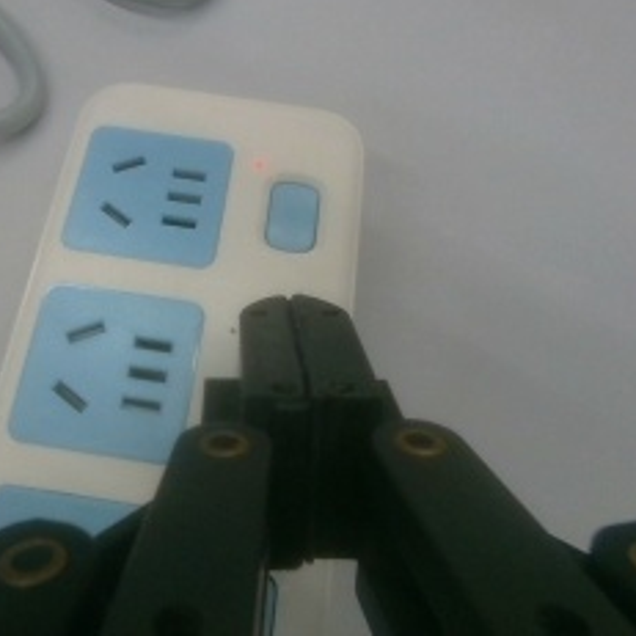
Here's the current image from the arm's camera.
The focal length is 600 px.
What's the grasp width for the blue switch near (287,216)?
1.1 cm.
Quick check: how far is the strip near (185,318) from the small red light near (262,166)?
4.2 cm.
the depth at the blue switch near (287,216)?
13.7 cm.
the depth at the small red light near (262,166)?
14.2 cm.
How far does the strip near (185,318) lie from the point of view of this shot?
12.6 cm.
